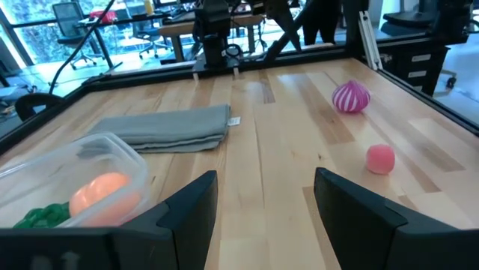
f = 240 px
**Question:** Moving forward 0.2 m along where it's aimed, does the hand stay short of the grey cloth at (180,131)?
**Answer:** yes

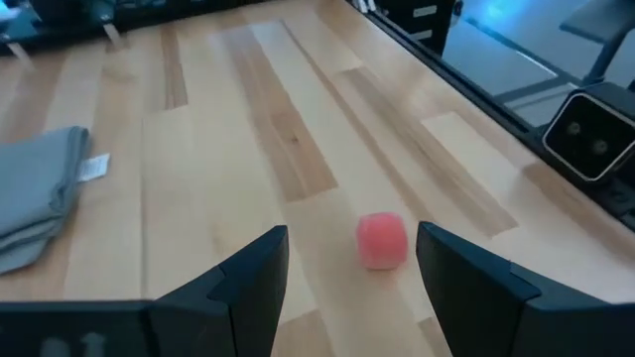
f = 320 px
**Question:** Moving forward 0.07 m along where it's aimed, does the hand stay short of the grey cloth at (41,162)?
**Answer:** yes

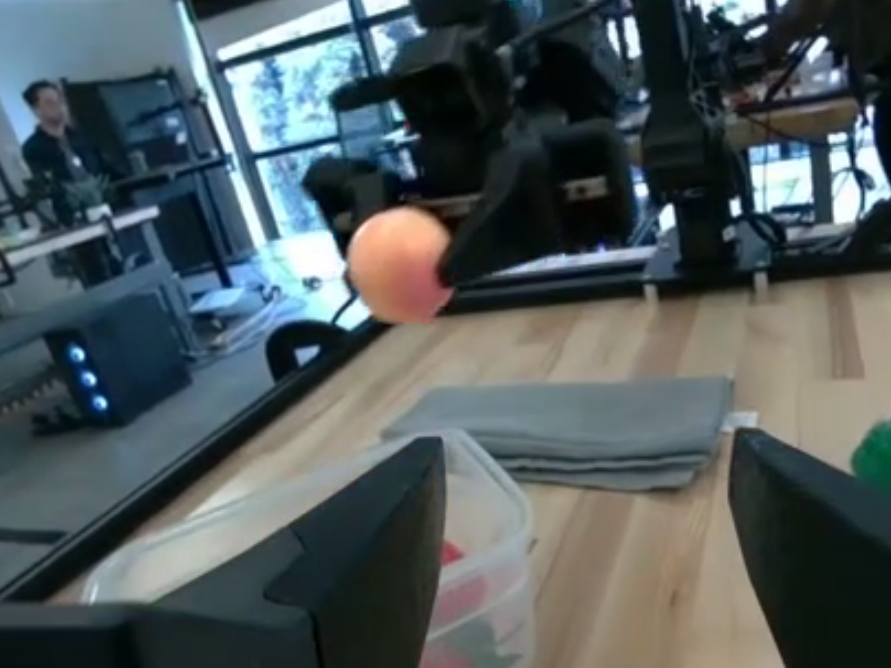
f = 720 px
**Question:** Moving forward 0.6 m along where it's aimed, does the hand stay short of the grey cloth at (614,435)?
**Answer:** no

